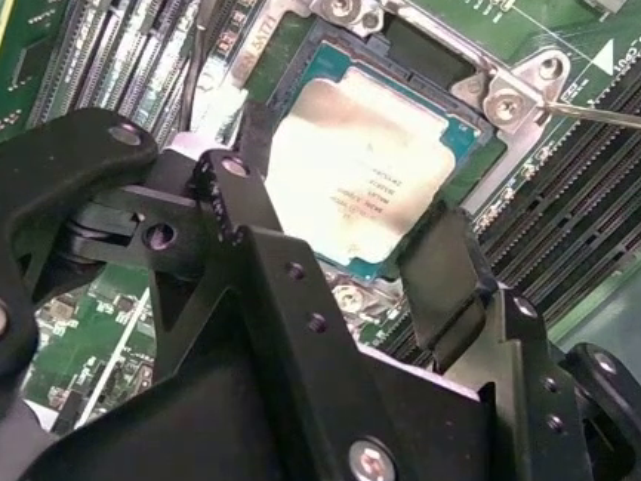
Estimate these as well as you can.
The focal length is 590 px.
Input: Checking: how far is the cpu at (357,172) from my camera right now?
Output: about 150 mm
Input: From where this photo was taken, how far away is the processor socket at (345,3)?
Output: about 131 mm
Input: Estimate the distance from the camera to the spot at (110,190).
Output: about 97 mm
Input: How far is the spot at (205,336) from me, looking through this camera?
Output: about 94 mm
Input: Is the spot at (499,40) farther from the camera than the spot at (499,336), or is it the other way around?
Output: the spot at (499,40)
Input: Hey, which is nearer the camera, the spot at (361,477) or the spot at (184,345)?
Output: the spot at (361,477)
Input: depth of the spot at (484,410)
Output: about 93 mm
Input: distance between the spot at (499,40) and the cpu at (357,172)?
Output: about 46 mm
